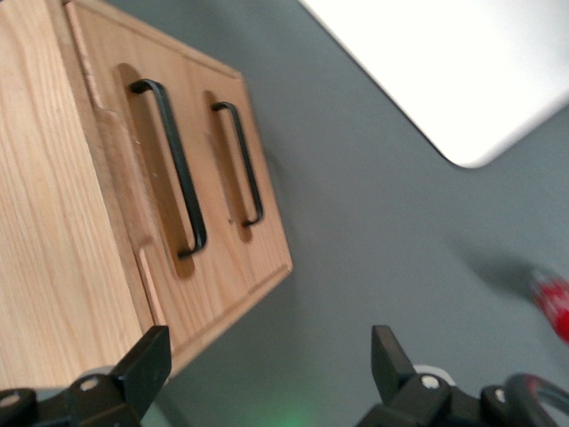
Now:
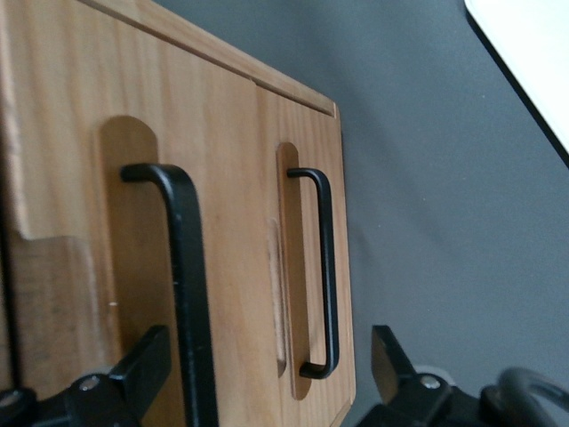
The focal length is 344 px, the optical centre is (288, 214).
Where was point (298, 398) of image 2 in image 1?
[244, 241]
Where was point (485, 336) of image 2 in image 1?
[358, 199]
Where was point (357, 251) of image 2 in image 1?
[273, 168]
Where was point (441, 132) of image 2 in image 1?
[307, 77]
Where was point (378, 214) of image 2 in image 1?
[281, 140]
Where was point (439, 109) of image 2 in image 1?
[303, 64]
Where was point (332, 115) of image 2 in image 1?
[237, 78]
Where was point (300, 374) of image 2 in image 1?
[243, 226]
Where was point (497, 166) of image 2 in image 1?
[341, 92]
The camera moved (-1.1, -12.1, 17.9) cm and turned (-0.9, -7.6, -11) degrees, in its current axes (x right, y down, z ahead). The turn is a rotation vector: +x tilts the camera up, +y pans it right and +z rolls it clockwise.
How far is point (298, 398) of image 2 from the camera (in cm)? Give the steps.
In image 1: (244, 241)
Lens distortion: small
Corrected for the turn = (244, 241) rotated by (0.9, 7.6, 11) degrees = (286, 231)
Shift in y = 231 - 398 = -167 px
Pixels from centre = 231 - 214 = 17 px
Depth = (focal length × move down - pixels from centre × move ahead) / shift = (344 × (-12.1) - 17 × 17.9) / (-167) = (-4162.4 - 304.3) / (-167) = -4466.7 / (-167) = 26.7 cm
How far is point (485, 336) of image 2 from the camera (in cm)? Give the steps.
In image 1: (358, 199)
Lens distortion: small
Corrected for the turn = (358, 199) rotated by (0.9, 7.6, 11) degrees = (409, 212)
Shift in y = 212 - 336 = -124 px
Pixels from centre = 212 - 214 = -2 px
Depth = (focal length × move down - pixels from centre × move ahead) / shift = (344 × (-12.1) - (-2) × 17.9) / (-124) = (-4162.4 - (-35.8)) / (-124) = -4126.6 / (-124) = 33.3 cm
